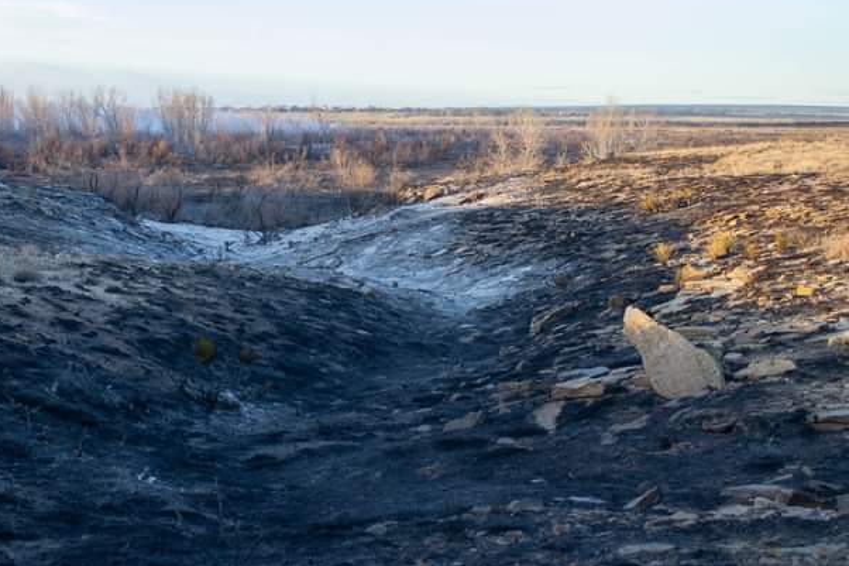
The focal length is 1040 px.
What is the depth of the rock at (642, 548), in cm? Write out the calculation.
Edge pixels: (616, 551), (674, 546)
Physical size ≈ 25.9 cm
Apparent size = sqrt((674 - 616)^2 + (551 - 546)^2) = 58 px
Depth = focal length * physical size / apparent size = 1040 * 25.9 / 58 = 464.4 cm
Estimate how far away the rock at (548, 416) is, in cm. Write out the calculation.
Edge pixels: (532, 415), (561, 415)
Physical size ≈ 21.2 cm
Apparent size = 561 - 532 = 29 px
Depth = focal length * physical size / apparent size = 1040 * 21.2 / 29 = 760.3 cm
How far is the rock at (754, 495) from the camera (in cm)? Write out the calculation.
Edge pixels: (722, 491), (793, 495)
Physical size ≈ 35.5 cm
Apparent size = sqrt((793 - 722)^2 + (495 - 491)^2) = 71 px
Depth = focal length * physical size / apparent size = 1040 * 35.5 / 71 = 520.0 cm
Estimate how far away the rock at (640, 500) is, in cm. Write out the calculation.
Edge pixels: (624, 510), (660, 487)
Physical size ≈ 22.0 cm
Apparent size = sqrt((660 - 624)^2 + (510 - 487)^2) = 43 px
Depth = focal length * physical size / apparent size = 1040 * 22.0 / 43 = 532.1 cm
